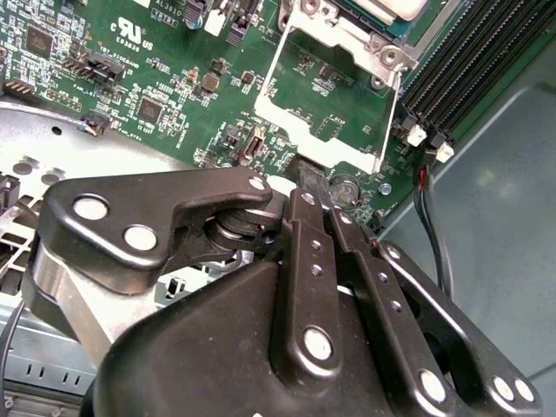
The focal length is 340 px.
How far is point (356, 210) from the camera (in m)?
0.23
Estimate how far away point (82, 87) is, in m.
0.18
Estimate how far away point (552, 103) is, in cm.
15.9
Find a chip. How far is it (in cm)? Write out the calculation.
Pixel: (39, 41)
Edge pixels: (34, 53), (43, 31)
Apparent size = √((43 − 34)² + (53 − 31)²) = 24 px
Real size ≈ 1.2 cm
Distance from the camera = focal length × real size ÷ apparent size = 340 × 1.2 ÷ 24 = 17.0 cm
